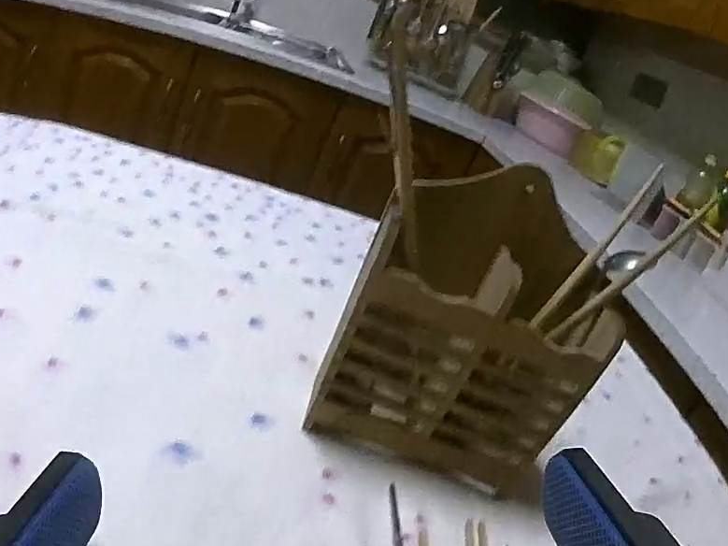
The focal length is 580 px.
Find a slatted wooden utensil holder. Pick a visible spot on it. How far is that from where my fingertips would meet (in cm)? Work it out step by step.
Where the fingertips would meet: pixel (315, 445), depth ≈ 13.1 cm
Slatted wooden utensil holder: pixel (429, 379), depth ≈ 31.3 cm
Forward = object depth − fingertip depth = 31.3 − 13.1 = 18.2 cm
Right of the fingertips ≈ 6.2 cm
Down from the fingertips ≈ 1.2 cm
Total distance = √(forward² + right² + down²) = √(18.2² + 6.2² + 1.2²) = 19.3 cm
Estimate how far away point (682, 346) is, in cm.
60.9
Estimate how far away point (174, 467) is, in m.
0.278
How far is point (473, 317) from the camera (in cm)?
29.1
